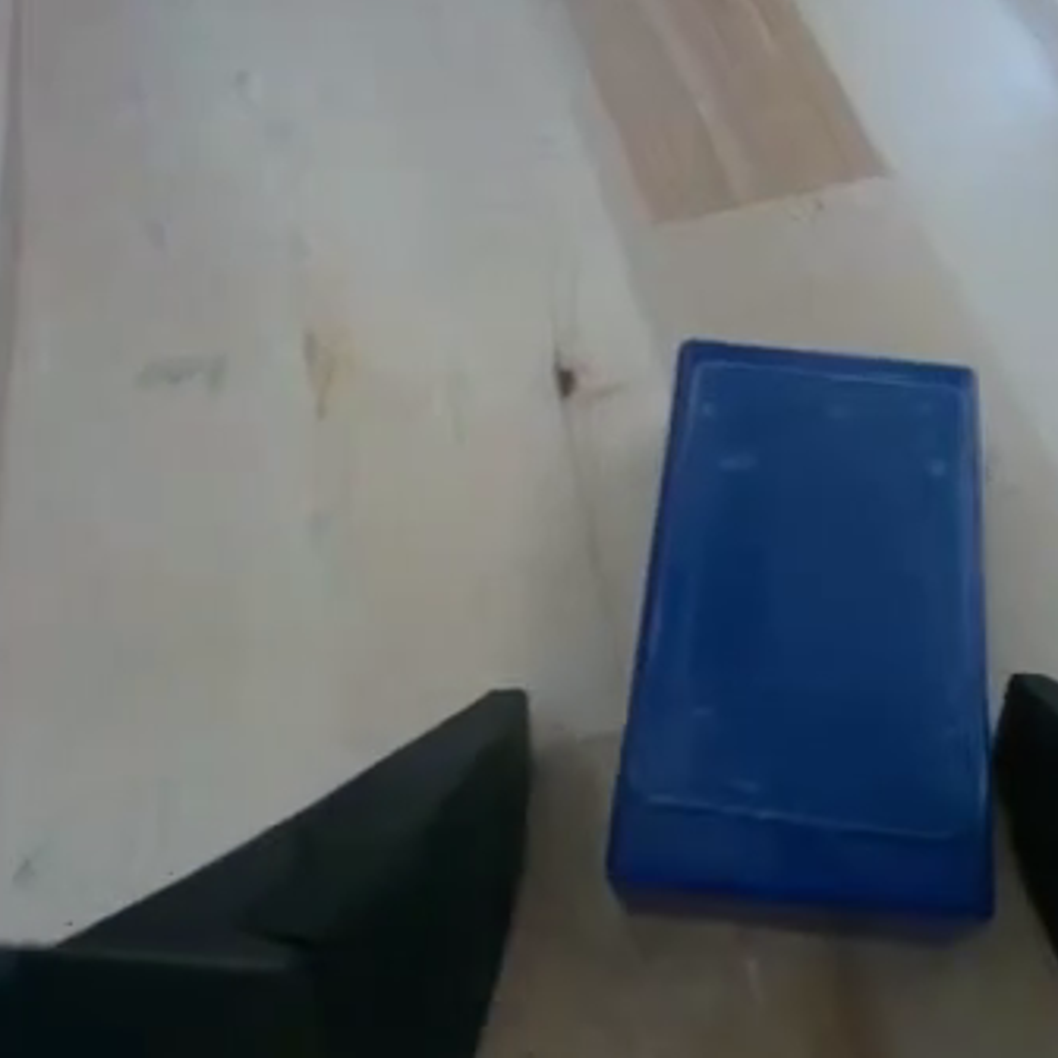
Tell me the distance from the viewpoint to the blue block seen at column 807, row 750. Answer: I'd estimate 8.8 cm.
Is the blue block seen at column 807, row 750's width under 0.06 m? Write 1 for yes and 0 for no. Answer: 1
